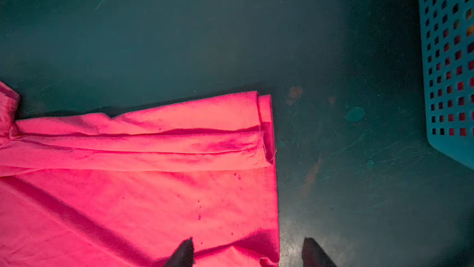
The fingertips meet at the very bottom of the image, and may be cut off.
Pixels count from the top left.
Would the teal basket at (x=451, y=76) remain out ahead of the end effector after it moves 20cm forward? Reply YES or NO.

NO

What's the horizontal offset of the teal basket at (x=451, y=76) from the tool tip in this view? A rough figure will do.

Right: 7in

